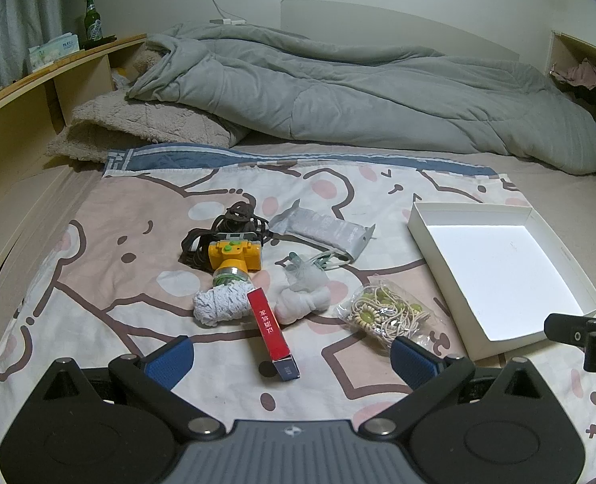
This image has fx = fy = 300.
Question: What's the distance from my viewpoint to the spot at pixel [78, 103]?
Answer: About 76.4 centimeters.

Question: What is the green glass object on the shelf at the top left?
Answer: It is a bottle with a label.

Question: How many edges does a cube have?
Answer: A cube has 12 edges.

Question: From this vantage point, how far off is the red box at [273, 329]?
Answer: About 28.6 centimeters.

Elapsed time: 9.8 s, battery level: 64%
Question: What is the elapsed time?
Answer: The elapsed time is 9.8 s.

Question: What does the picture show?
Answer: A robot gripper faces a bed with a cartoon-patterned sheet, where a white open box and a pile of small items lie in front of a rumpled duvet.

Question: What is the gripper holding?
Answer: The gripper isn't holding anything; its jaws are open and empty.

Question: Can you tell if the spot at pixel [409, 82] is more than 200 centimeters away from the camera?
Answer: No.

